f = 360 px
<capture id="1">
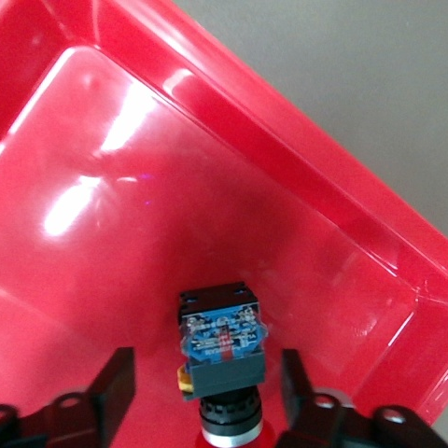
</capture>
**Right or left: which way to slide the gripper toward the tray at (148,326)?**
left

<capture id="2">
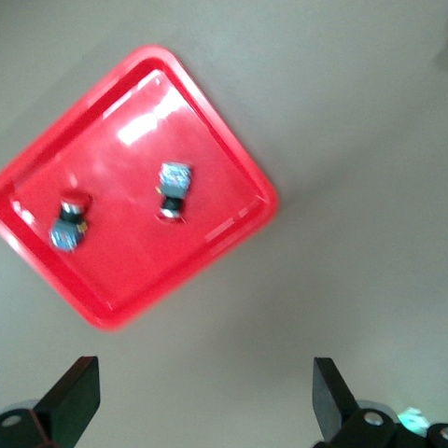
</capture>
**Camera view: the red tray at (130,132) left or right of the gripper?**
left

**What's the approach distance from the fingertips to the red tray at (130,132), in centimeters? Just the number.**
32.2

